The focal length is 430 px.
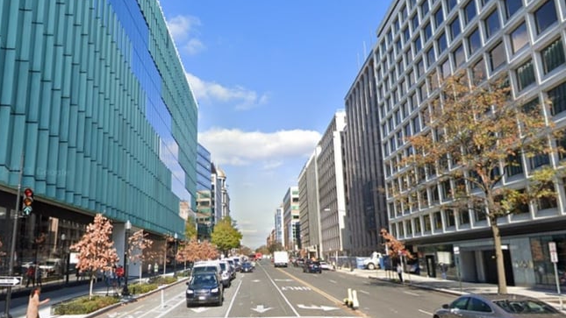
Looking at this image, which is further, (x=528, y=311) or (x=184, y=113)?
(x=184, y=113)

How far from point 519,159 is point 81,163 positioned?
32.8m

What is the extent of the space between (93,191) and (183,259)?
32.9 metres

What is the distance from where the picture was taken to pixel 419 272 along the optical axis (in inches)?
2133

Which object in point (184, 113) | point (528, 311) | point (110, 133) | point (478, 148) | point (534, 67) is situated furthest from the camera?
point (184, 113)

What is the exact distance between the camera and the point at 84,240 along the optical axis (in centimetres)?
2461

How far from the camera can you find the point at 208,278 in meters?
24.2

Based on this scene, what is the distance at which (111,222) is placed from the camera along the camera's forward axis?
41.6 metres

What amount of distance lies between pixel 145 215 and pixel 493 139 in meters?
38.8

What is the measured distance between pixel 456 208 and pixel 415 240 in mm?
24168

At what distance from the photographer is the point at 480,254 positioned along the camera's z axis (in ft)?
133

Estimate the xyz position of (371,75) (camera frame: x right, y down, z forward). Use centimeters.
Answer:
(1510, -1417, 7481)

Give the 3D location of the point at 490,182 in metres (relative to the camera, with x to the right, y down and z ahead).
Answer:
(12.79, 1.48, 26.96)

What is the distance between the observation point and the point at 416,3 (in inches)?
2098

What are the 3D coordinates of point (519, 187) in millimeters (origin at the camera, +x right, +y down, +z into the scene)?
(17983, 2220, 33151)

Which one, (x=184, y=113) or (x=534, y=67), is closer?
(x=534, y=67)

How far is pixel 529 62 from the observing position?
1288 inches

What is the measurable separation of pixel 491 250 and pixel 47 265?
3622 centimetres

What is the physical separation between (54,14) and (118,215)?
63.4 feet

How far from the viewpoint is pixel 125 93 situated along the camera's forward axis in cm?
4413

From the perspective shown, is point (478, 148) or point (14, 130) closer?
point (14, 130)

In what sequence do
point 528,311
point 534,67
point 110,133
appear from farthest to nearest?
point 110,133 > point 534,67 > point 528,311

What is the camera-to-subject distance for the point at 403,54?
189ft
